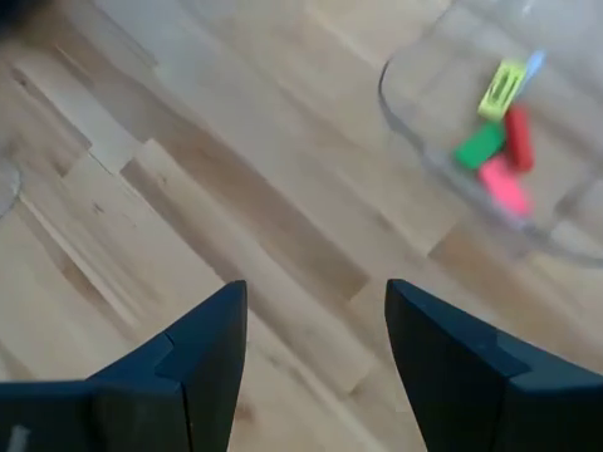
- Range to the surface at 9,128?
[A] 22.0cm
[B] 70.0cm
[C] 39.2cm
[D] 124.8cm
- [C]
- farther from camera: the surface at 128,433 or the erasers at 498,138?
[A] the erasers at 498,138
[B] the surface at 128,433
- [A]
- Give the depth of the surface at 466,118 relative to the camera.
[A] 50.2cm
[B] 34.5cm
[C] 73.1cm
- [B]
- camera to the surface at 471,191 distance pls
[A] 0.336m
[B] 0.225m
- [A]
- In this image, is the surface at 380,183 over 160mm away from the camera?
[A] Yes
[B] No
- [A]
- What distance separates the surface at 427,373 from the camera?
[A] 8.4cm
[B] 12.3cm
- [A]
